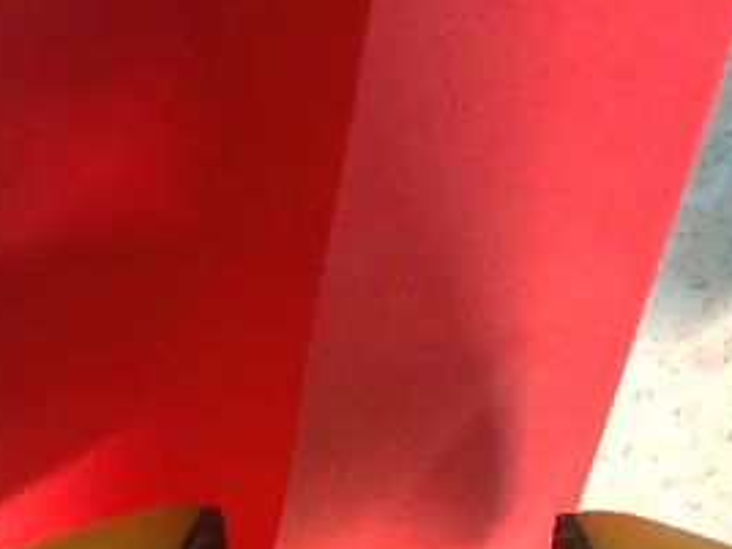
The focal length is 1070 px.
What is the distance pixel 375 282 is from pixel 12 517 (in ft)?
0.130

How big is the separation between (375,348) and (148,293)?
0.025 metres

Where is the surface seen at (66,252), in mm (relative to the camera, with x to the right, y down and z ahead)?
(-24, -2, 87)

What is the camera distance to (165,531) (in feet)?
0.276

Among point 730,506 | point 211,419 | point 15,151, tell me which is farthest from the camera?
point 730,506

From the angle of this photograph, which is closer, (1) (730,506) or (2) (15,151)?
(2) (15,151)

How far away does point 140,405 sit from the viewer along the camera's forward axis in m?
0.102

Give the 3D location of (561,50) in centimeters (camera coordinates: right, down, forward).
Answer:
(1.9, -2.1, 10.0)

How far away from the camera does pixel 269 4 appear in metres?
0.086

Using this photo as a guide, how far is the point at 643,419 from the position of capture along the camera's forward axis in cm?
21.1

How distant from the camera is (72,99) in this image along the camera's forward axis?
0.080 metres

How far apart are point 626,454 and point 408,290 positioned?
4.86 inches

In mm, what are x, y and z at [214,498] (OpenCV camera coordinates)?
(-16, 23, 113)

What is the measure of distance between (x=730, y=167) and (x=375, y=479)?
0.095 metres

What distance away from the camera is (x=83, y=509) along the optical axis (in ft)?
0.346

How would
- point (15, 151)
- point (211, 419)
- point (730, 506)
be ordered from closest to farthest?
point (15, 151), point (211, 419), point (730, 506)

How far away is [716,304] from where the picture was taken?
0.209 m

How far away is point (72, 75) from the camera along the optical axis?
7.8cm

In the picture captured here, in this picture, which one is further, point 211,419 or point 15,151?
point 211,419

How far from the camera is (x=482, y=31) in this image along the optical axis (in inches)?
3.65

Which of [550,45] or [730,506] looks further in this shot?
[730,506]

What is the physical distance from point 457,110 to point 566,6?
0.014 meters
